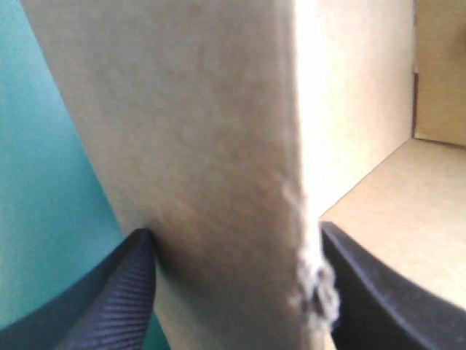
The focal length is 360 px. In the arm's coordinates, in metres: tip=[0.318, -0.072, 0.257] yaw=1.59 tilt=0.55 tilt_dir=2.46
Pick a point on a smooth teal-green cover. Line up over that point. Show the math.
Smooth teal-green cover: at (59, 226)
Spot straight below the gripper: (235, 251)
Gap right in the image ≈ -0.065 m
Gap up in the image ≈ -0.009 m, after correcting for the viewing angle (in raw pixels, the point is above the landing spot)
Image right, in the arm's axes = (cos(yaw), sin(yaw)) = (cos(1.59), sin(1.59)) = (-0.019, 1.000)
Image up, in the arm's axes = (-sin(yaw), cos(yaw)) = (-1.000, -0.019)
Move = gap right · image right + gap up · image up = -0.065 · (-0.019, 1.000) + (-0.009) · (-1.000, -0.019) = (0.010, -0.065) m
New position = tip + move = (0.318, -0.072) + (0.010, -0.065) = (0.328, -0.137) m
Length of the move = √(0.010² + (-0.065)²) = 0.066 m
Already lined up (within 0.02 m)? 0.066 ≥ 0.02, so no
